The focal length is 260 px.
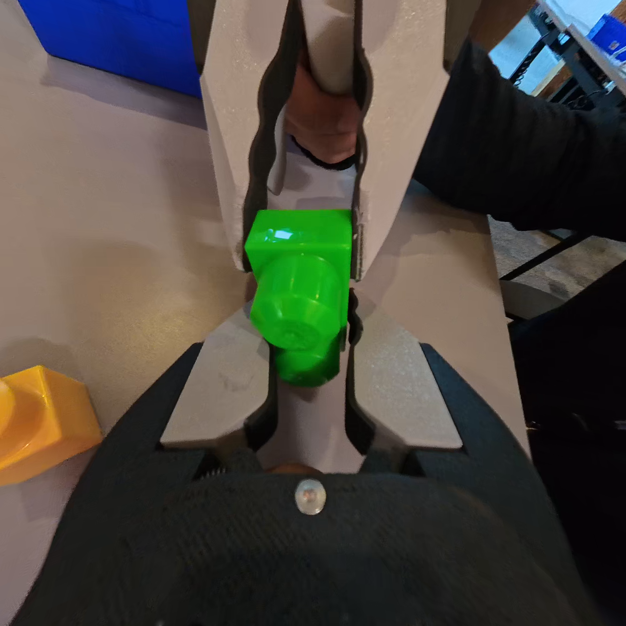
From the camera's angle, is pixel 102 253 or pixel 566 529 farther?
pixel 566 529

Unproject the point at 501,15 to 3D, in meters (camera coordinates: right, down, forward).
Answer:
(0.425, -0.670, 0.591)

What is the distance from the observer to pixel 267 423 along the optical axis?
7.3cm

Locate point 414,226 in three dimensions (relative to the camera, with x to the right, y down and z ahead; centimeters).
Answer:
(10.6, -9.0, 27.4)

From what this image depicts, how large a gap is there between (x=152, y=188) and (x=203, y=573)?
232mm

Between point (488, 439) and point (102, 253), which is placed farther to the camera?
point (102, 253)

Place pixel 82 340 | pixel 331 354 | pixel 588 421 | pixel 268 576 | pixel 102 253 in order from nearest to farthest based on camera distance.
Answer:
1. pixel 268 576
2. pixel 331 354
3. pixel 82 340
4. pixel 102 253
5. pixel 588 421

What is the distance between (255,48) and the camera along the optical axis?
0.08m

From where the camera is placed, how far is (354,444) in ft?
0.25

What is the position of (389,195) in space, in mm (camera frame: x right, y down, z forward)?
(23, -36, 80)

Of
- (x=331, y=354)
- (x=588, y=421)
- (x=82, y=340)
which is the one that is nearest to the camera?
(x=331, y=354)

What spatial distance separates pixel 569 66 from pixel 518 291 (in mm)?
2418

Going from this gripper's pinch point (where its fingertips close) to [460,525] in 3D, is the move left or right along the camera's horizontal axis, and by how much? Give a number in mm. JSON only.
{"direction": "right", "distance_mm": 26}

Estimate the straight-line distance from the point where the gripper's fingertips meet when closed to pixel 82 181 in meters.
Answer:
0.18

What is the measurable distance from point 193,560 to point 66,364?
14.4 cm

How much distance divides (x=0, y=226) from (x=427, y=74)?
23.2 centimetres

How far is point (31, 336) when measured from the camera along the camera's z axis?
0.14 metres

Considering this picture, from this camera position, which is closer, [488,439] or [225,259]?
[488,439]

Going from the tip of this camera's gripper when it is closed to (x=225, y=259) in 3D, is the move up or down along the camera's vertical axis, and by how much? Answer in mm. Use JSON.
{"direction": "up", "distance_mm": 24}

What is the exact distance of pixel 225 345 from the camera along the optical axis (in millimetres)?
92

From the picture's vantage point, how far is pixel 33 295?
0.14 metres

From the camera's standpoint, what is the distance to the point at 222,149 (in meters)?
0.09

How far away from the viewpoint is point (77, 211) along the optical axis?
0.17 meters

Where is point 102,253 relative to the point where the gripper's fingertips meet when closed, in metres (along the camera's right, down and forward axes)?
(-0.133, -0.023, 0.013)

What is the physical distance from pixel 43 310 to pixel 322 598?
7.36 inches

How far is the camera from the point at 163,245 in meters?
0.18

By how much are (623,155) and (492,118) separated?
0.13 m
